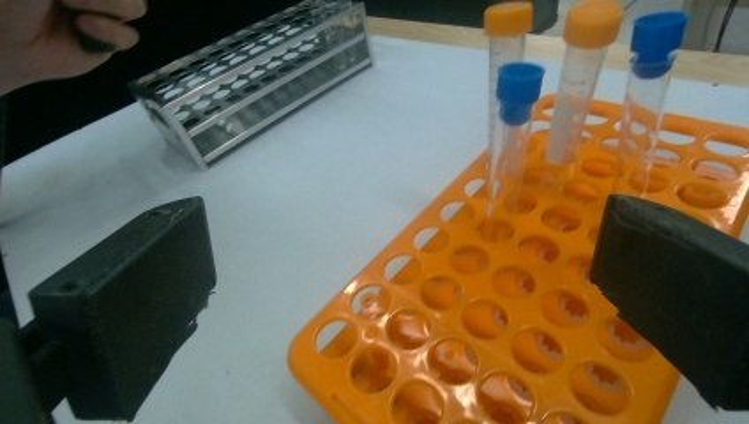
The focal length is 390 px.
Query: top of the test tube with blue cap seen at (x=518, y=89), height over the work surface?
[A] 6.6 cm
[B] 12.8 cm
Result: B
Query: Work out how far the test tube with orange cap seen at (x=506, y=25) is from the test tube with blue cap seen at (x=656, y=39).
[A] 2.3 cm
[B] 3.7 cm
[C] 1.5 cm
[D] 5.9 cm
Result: D
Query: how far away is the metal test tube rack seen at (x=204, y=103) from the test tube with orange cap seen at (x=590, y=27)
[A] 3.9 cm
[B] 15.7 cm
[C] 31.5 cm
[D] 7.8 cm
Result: C
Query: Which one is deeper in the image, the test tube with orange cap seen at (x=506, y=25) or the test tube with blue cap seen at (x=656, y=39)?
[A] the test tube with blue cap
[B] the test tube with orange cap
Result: B
